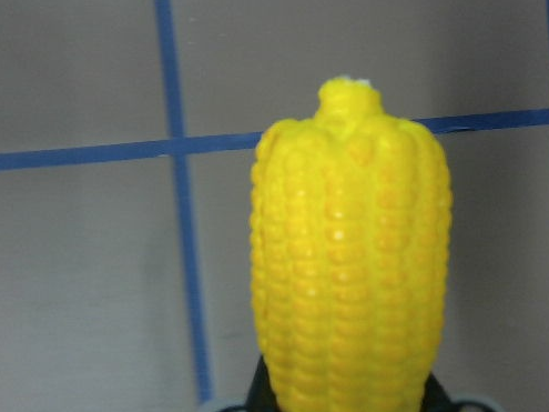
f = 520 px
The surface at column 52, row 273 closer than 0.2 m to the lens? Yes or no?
no

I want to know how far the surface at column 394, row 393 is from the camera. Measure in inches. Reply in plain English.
From the viewpoint of this photo, the surface at column 394, row 393 is 4.8 in away.

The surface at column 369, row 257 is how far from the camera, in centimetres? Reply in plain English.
The surface at column 369, row 257 appears at a camera distance of 11.8 cm.

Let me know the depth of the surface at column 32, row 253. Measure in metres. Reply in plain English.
From the lens, the surface at column 32, row 253 is about 0.318 m away.

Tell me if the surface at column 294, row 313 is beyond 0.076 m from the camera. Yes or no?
yes

